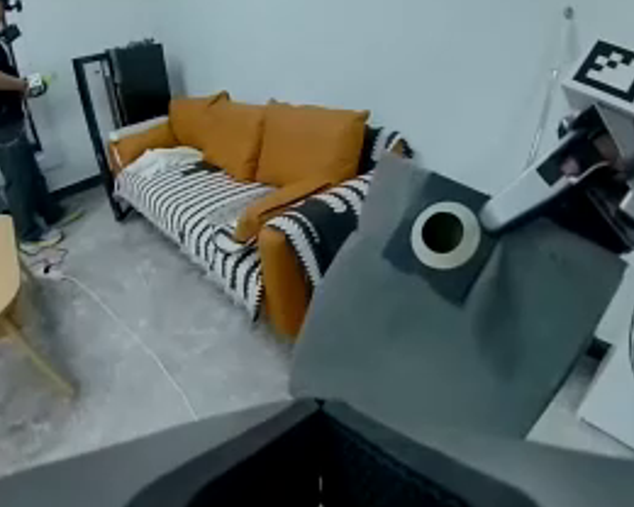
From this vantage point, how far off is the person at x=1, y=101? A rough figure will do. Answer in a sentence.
It's 164cm away.
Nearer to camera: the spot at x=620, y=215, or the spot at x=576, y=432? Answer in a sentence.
The nearer one is the spot at x=620, y=215.
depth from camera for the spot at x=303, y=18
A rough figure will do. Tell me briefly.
Approximately 141cm.
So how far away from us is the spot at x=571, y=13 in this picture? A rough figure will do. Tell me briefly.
75cm.
